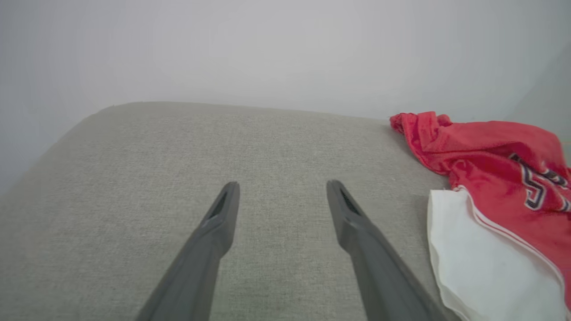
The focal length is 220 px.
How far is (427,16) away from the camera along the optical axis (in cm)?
44.2

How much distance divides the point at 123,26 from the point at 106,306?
0.481 m

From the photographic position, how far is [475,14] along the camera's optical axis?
44.4 cm

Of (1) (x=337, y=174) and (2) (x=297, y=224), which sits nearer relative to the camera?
(2) (x=297, y=224)

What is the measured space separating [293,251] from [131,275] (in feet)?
0.431

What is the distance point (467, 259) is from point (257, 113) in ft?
1.072

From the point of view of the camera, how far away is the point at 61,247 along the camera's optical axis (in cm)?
18.3

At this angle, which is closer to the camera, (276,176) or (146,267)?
(146,267)

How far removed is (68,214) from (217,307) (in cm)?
17.6

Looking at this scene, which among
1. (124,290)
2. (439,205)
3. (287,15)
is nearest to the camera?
(124,290)

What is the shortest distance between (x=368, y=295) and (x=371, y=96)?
1.829 ft

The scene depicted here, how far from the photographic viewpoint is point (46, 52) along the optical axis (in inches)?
17.13

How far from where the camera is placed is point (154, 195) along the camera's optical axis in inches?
8.96

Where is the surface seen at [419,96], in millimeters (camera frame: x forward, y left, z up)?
(562, -351, 150)

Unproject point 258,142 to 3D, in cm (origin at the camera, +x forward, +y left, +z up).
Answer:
(30.8, 3.4, 1.6)

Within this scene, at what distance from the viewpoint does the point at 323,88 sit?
0.528 metres

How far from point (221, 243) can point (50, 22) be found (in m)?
0.604

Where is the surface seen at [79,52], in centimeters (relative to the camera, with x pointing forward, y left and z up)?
(44.1, 42.5, 21.2)

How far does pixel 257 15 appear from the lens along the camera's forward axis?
0.423 m

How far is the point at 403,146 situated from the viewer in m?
0.322

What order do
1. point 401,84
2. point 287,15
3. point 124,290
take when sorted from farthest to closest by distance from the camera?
point 401,84
point 287,15
point 124,290

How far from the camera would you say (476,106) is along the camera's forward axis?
0.596 metres

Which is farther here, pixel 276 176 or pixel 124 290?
pixel 276 176
